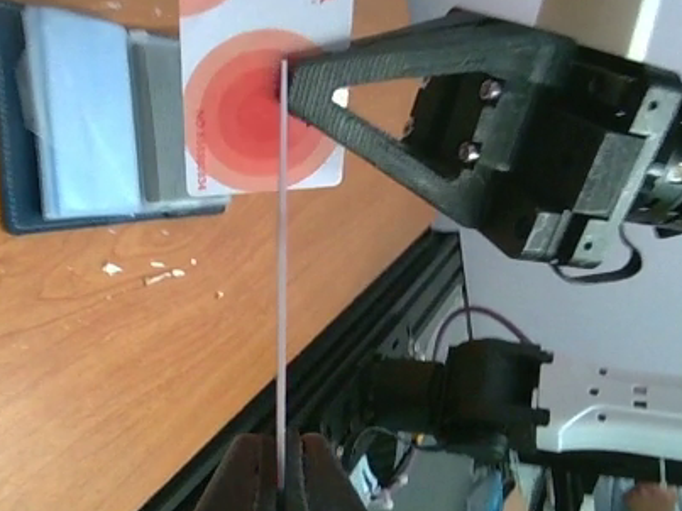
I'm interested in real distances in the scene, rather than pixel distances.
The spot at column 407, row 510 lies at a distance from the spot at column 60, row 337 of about 48.3cm.
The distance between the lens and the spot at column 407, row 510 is 68.5cm.
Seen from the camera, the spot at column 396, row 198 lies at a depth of 68.6cm.
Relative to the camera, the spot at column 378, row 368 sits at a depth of 58.4cm.
